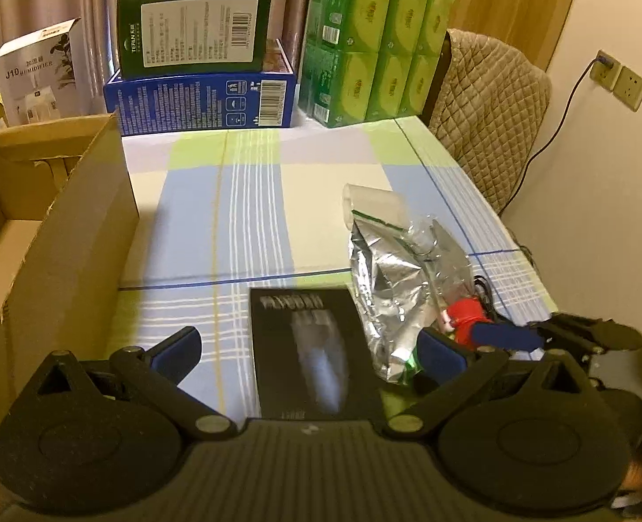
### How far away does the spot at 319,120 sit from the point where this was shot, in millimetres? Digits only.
495

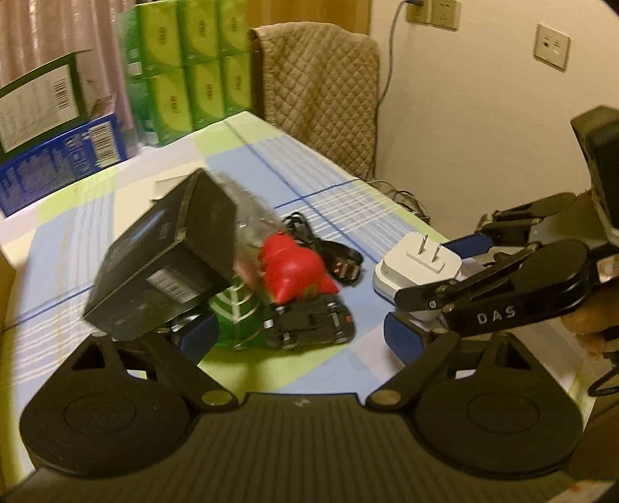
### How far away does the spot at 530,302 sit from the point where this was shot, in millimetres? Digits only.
103

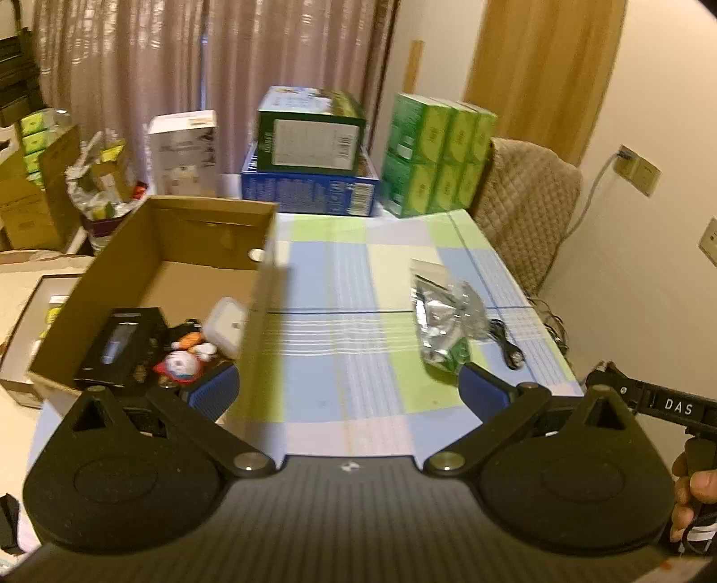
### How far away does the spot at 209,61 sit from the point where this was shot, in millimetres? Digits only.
1150

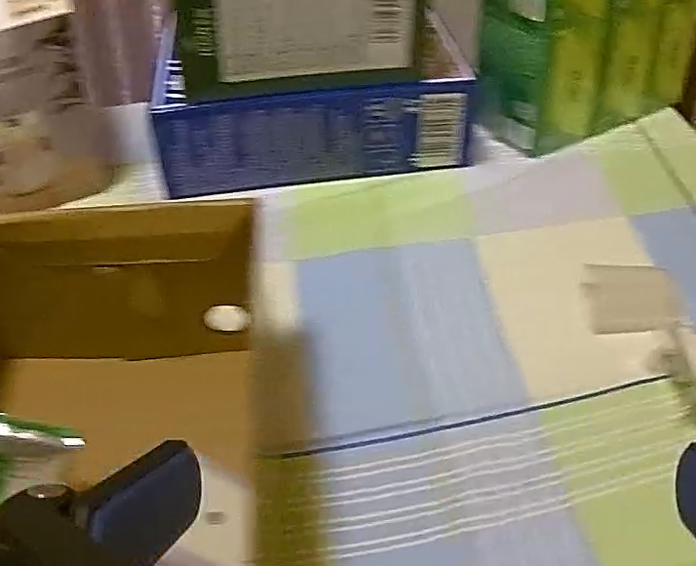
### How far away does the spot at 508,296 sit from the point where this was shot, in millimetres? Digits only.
539

